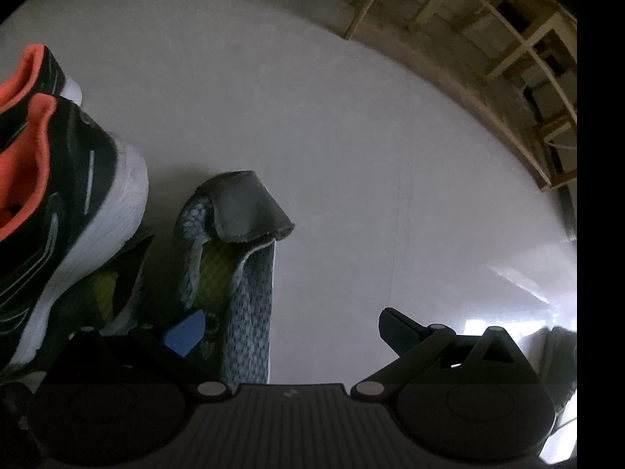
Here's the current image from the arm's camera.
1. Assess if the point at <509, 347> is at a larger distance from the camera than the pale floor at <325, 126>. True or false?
false
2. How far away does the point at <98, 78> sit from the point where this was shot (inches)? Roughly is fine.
~10 in
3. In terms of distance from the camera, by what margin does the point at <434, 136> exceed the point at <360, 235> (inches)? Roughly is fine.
~4 in
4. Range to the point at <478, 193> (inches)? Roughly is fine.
~16 in
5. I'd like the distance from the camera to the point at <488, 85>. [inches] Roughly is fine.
~21 in
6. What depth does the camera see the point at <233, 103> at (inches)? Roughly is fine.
~12 in
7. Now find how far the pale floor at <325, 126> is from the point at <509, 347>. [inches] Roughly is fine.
~13 in
